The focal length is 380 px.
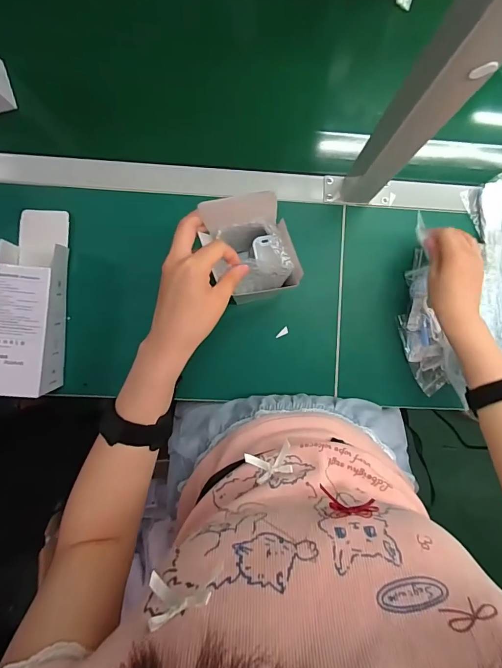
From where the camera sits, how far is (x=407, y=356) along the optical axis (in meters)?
0.553

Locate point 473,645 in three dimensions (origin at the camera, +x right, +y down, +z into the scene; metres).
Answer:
(0.109, 0.151, 0.191)

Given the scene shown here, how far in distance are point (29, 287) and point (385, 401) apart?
0.506m

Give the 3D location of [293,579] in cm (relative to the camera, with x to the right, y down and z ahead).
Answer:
(2.6, 14.0, 23.3)

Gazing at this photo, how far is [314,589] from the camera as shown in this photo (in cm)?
22.8

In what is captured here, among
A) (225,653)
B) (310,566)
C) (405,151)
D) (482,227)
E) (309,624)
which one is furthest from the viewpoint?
(482,227)

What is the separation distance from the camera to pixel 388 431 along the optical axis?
0.477 m

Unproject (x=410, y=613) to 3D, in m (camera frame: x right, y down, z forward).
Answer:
(0.086, 0.149, 0.213)

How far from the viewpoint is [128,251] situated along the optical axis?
585 mm

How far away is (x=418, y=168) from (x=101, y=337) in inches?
21.12

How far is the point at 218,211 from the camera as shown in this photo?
340mm

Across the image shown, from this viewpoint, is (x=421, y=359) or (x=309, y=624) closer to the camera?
(x=309, y=624)

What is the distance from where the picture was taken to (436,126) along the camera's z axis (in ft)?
1.037

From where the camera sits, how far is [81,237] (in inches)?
22.14

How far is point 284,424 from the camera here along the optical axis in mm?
426

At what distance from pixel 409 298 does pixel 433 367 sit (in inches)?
4.42

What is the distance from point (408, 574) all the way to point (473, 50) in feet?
1.065

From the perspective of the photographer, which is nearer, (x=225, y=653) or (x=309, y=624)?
(x=225, y=653)

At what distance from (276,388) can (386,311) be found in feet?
0.654

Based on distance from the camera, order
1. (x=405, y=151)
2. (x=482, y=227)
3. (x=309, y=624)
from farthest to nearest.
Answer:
(x=482, y=227) → (x=405, y=151) → (x=309, y=624)

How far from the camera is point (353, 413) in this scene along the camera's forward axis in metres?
0.483

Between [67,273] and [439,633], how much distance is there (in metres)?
0.559

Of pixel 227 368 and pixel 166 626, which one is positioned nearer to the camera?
pixel 166 626
